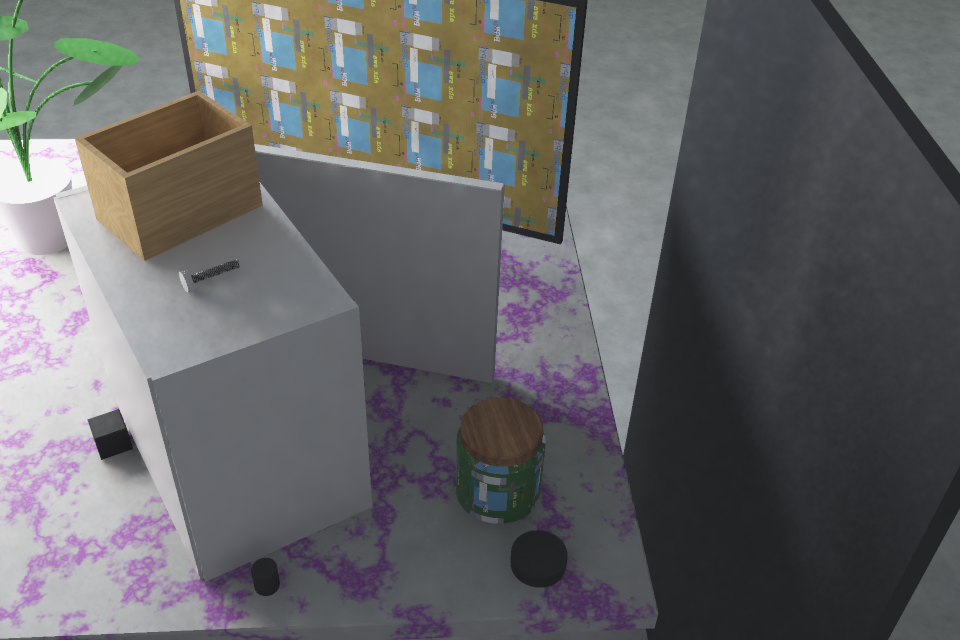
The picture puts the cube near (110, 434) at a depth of 105.2 cm.
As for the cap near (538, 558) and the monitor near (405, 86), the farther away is the monitor.
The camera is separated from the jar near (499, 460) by 95.5 cm.
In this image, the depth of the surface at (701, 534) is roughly 155.9 cm.
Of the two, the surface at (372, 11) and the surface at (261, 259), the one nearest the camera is the surface at (261, 259).
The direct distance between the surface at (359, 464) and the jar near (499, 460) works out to 13.7 cm.
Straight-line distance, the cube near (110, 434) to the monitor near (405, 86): 50.5 cm.
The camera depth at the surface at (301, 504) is 96.9 cm.
